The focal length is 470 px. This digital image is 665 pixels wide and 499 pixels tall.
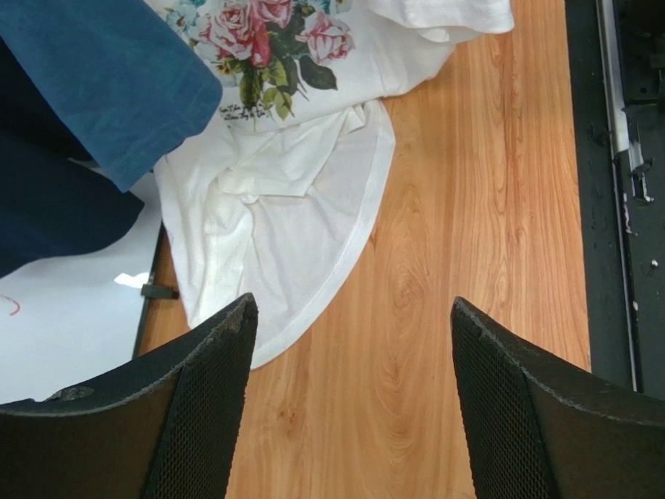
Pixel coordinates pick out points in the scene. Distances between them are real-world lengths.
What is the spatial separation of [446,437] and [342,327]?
0.453 ft

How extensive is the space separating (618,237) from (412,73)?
269 millimetres

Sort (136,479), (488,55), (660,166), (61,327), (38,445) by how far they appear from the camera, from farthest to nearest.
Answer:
(488,55), (61,327), (660,166), (136,479), (38,445)

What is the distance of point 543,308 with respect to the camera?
0.42 metres

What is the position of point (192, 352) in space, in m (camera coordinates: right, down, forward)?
(-0.029, 0.021, 0.099)

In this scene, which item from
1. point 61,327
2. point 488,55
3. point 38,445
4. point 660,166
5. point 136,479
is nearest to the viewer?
point 38,445

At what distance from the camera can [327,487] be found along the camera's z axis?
0.42 m

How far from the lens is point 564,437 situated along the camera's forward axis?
0.221ft

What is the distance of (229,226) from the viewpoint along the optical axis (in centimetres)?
47.6

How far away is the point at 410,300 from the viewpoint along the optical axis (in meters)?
0.46

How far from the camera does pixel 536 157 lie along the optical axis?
1.529 ft

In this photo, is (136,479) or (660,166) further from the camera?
(660,166)

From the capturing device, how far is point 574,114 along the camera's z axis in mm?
482

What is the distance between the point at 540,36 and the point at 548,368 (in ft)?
1.73

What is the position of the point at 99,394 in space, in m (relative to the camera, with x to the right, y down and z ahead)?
(-0.037, 0.023, 0.077)

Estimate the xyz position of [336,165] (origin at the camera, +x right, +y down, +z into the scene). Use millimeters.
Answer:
(5, -90, 504)

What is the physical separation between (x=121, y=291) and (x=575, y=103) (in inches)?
20.31

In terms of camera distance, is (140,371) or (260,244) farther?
(260,244)

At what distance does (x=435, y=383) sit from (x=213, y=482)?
347 millimetres

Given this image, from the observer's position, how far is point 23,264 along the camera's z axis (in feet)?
1.40

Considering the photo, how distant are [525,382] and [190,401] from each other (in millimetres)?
63

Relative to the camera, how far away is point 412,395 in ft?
1.40

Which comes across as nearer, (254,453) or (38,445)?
(38,445)
